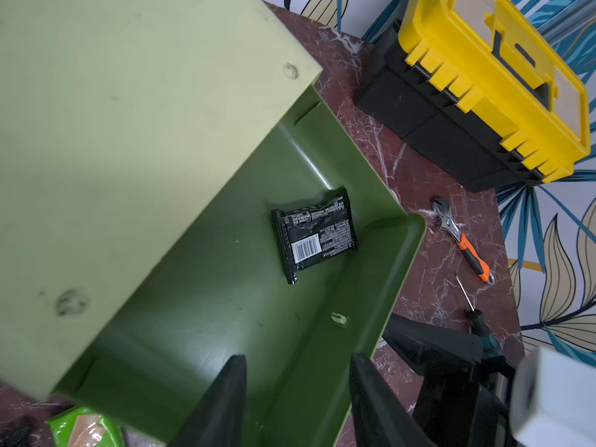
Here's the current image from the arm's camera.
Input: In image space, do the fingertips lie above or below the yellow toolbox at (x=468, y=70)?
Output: below
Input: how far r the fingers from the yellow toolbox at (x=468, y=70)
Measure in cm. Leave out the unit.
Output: 40
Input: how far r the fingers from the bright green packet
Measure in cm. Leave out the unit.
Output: 28
